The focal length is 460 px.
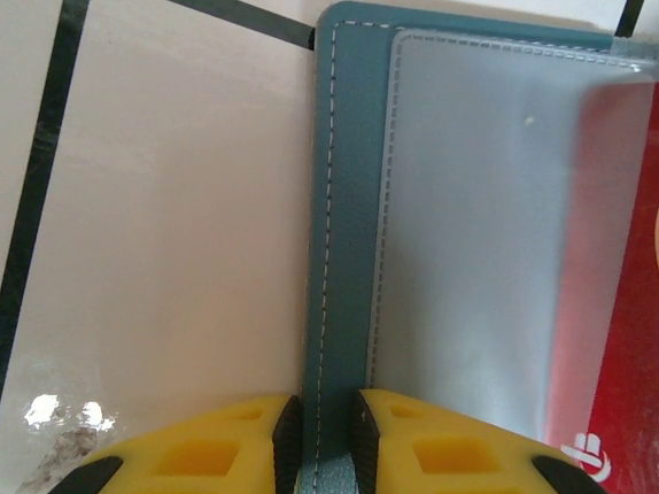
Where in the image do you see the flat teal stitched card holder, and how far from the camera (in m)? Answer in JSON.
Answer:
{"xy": [350, 192], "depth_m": 0.085}

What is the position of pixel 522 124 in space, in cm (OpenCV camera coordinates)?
(3.8, -2.4, 8.9)

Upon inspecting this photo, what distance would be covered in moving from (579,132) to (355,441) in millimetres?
76

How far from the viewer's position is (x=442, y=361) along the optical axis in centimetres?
9.5

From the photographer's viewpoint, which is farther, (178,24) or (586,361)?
(586,361)

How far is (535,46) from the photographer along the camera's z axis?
87mm

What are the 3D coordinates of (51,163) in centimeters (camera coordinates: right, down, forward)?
(-4.8, -1.4, 7.6)

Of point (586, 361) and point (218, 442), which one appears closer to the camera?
point (218, 442)

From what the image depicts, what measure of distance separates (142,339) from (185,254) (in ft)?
0.06

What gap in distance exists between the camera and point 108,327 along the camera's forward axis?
0.270ft

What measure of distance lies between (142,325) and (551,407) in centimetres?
8.8

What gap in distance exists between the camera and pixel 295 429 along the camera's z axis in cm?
8.6

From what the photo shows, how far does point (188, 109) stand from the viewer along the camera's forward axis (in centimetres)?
7.8

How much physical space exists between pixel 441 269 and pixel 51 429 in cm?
8.1

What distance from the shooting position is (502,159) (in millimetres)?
90

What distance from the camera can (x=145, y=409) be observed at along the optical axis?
0.09 meters

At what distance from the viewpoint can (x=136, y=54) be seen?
0.07 meters

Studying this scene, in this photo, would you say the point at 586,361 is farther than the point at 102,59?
Yes
